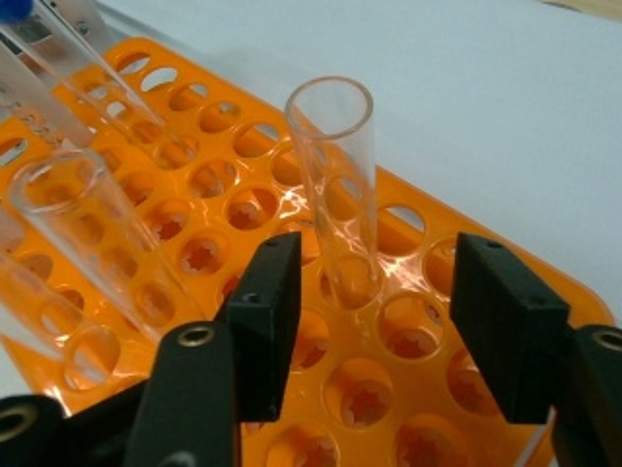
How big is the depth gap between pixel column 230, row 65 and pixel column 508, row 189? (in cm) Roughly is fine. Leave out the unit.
9

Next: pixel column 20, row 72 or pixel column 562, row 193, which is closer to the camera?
pixel column 20, row 72

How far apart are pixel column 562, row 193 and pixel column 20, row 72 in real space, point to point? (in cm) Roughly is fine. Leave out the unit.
22

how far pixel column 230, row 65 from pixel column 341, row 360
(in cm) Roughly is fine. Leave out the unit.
22

